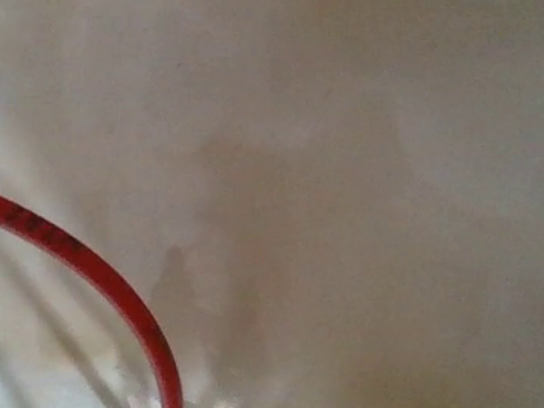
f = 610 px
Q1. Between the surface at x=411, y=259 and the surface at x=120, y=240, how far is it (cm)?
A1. It comes to 4.6 centimeters.

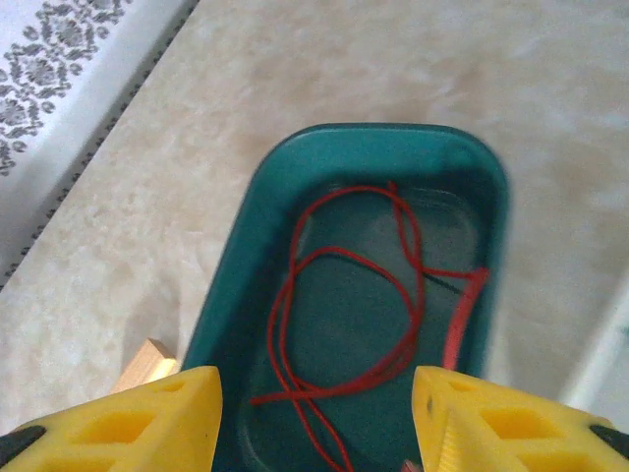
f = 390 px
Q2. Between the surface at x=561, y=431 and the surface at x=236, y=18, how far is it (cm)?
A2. It comes to 51.3 centimeters.

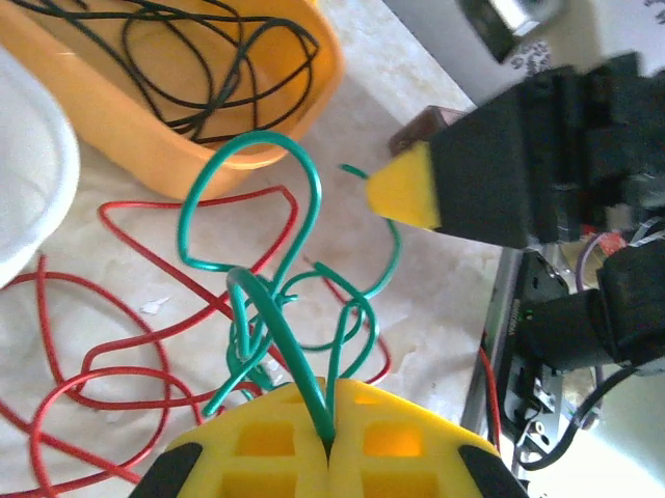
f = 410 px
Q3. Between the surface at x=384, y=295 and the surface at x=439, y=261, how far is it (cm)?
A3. It comes to 7.6 centimeters.

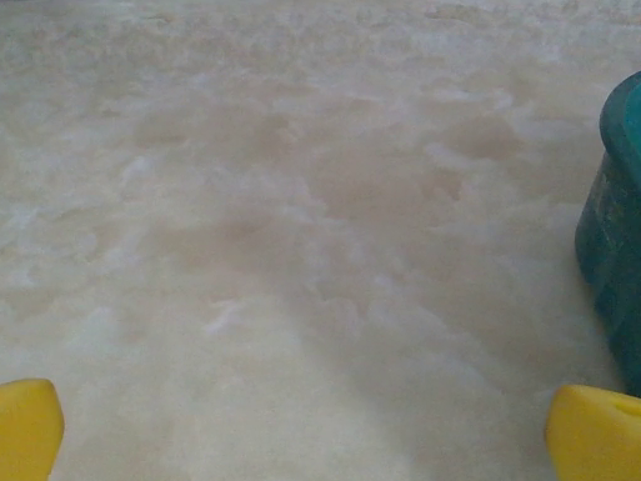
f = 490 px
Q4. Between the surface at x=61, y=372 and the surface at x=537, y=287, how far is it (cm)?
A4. It comes to 18.0 centimeters.

